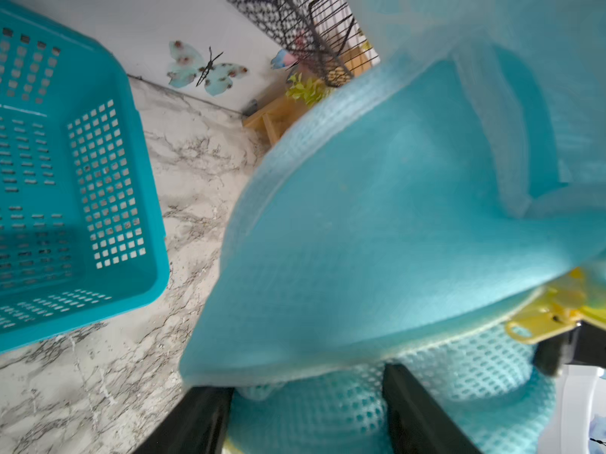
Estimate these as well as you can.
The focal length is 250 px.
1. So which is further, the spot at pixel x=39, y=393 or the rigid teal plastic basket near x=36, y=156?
rigid teal plastic basket near x=36, y=156
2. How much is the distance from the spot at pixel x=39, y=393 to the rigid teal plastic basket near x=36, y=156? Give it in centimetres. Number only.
23.4
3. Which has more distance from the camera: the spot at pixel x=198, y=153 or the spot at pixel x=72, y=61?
spot at pixel x=198, y=153
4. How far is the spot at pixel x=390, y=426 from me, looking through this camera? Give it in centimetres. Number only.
8.0
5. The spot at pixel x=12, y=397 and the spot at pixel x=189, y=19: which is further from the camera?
spot at pixel x=189, y=19
